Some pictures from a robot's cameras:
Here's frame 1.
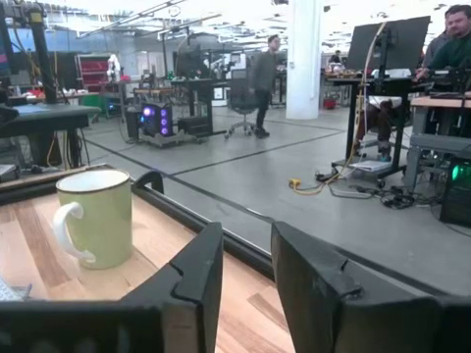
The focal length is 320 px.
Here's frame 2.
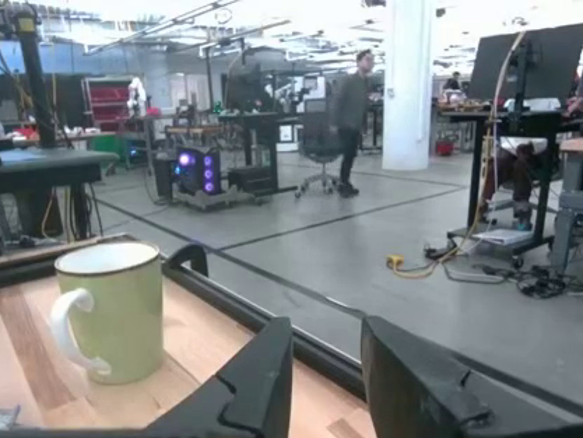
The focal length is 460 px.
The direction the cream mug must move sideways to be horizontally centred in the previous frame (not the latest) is right.
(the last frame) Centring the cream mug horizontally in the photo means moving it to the right.
